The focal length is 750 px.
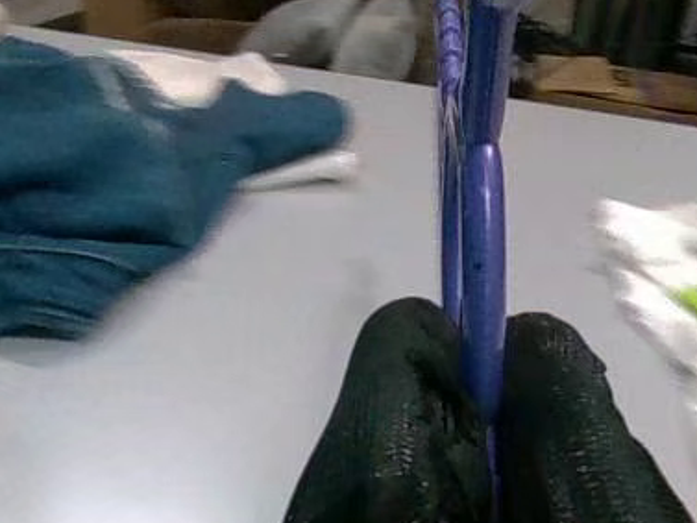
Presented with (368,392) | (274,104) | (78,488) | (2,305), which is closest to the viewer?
(368,392)

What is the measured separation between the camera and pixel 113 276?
36.0 cm

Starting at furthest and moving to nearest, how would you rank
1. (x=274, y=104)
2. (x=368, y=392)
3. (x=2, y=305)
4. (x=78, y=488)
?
1. (x=274, y=104)
2. (x=2, y=305)
3. (x=78, y=488)
4. (x=368, y=392)

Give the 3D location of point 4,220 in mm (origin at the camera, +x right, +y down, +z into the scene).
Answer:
(-169, -20, 382)

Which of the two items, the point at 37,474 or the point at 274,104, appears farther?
the point at 274,104

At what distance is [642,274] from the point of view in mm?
415

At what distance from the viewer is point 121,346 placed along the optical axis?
33.8cm

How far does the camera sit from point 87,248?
35.9 centimetres

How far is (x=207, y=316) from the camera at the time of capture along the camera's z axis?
361mm

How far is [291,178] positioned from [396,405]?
0.44 meters

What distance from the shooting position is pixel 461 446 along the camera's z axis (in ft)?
0.23

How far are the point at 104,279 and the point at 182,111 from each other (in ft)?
0.74

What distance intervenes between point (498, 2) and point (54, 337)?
31.1cm

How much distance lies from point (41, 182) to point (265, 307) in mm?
133

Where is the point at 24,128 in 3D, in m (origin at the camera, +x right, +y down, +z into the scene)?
(-0.168, -0.069, 0.402)

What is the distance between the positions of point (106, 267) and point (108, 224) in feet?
0.14

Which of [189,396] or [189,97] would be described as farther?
[189,97]

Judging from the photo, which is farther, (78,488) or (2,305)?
(2,305)

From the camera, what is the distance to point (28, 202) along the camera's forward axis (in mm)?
387

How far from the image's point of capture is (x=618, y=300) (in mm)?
397

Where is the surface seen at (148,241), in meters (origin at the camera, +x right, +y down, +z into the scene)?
(-0.104, -0.010, 0.401)

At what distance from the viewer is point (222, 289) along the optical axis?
0.38 meters
